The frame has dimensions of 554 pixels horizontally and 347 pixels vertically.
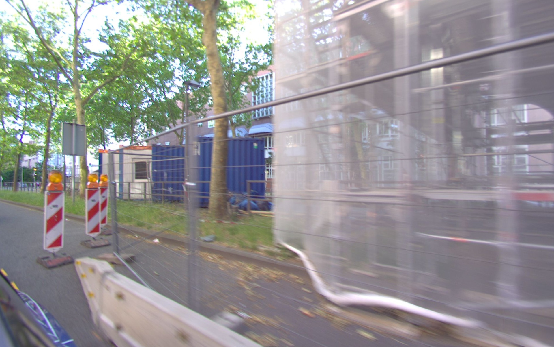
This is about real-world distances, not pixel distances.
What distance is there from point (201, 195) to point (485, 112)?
936 centimetres

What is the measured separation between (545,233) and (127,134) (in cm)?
4532

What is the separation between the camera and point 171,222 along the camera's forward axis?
933 centimetres

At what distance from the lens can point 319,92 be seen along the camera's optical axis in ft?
4.52

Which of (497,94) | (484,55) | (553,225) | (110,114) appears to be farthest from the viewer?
(110,114)

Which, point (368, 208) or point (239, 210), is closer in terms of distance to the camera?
point (368, 208)

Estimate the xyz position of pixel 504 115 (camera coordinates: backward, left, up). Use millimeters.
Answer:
(-2837, -2282, 548)

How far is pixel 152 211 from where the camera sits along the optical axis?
34.5 ft

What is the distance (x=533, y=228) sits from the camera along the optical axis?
7.57ft

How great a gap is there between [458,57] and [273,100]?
2.73 feet

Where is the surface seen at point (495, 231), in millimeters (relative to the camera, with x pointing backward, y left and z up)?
(-2595, -2005, -515)

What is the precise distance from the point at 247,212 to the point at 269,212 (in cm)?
150

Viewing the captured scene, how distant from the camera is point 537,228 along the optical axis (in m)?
2.29

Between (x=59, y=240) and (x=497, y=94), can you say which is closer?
(x=497, y=94)

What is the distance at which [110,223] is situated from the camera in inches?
375

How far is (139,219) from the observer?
9399 mm

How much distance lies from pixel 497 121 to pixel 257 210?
7.33m

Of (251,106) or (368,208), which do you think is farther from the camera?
(368,208)

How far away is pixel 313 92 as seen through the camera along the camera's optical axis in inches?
58.7

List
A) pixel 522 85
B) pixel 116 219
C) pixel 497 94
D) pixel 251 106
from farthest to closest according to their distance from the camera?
pixel 116 219 > pixel 497 94 > pixel 522 85 > pixel 251 106

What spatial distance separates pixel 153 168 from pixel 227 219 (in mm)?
6140

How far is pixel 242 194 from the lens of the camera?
1099cm

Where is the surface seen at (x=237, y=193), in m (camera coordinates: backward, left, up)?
(-10.83, 1.34, -0.78)
